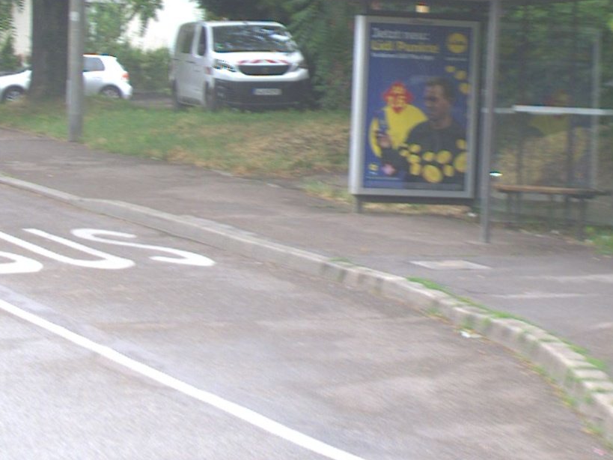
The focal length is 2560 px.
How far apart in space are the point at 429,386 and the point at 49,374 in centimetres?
218

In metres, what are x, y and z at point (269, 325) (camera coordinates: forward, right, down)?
(17.62, -0.25, 0.65)

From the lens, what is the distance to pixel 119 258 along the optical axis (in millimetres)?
22685

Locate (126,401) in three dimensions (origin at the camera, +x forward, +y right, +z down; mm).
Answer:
(13518, -950, 899)

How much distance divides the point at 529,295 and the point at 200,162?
61.5 ft

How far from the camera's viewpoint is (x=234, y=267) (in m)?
21.7

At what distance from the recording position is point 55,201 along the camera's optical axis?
100 feet

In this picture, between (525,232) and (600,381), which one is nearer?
(600,381)

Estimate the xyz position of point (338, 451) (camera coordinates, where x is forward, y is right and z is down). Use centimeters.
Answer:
(1165, 15, 99)

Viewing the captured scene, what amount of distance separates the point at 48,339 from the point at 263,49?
3197cm

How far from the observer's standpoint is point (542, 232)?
24.7 meters

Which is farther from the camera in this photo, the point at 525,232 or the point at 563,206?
the point at 563,206

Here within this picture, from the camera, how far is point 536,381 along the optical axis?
14.4 meters

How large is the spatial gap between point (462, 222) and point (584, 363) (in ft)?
38.5

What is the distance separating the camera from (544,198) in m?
26.4

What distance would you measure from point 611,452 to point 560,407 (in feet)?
5.07

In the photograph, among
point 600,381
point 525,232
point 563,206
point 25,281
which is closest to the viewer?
point 600,381

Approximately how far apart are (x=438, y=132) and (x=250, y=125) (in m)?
14.0

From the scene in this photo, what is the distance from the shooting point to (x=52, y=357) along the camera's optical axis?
606 inches

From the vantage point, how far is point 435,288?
18.9 meters

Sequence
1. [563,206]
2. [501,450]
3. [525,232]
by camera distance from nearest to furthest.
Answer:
[501,450], [525,232], [563,206]

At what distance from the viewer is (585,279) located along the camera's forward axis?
19276mm

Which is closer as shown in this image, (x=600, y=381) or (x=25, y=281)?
(x=600, y=381)
